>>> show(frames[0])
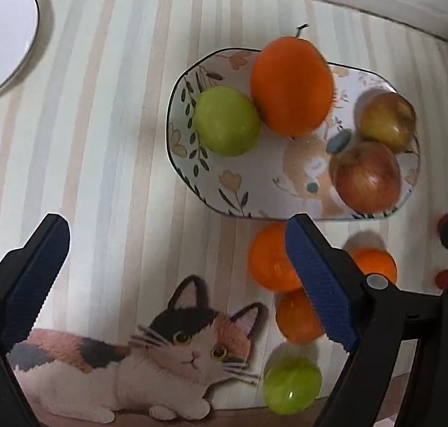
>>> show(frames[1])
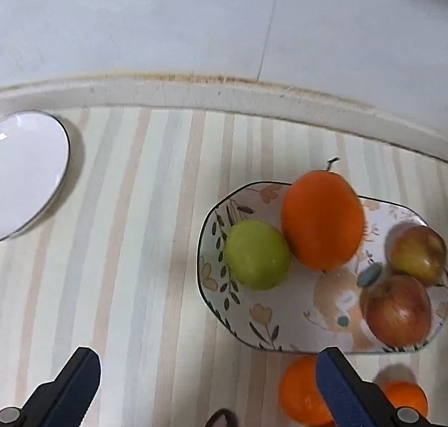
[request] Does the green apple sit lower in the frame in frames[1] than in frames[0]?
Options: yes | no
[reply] yes
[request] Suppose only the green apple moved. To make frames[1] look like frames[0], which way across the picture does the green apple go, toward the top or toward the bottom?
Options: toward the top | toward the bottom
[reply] toward the top
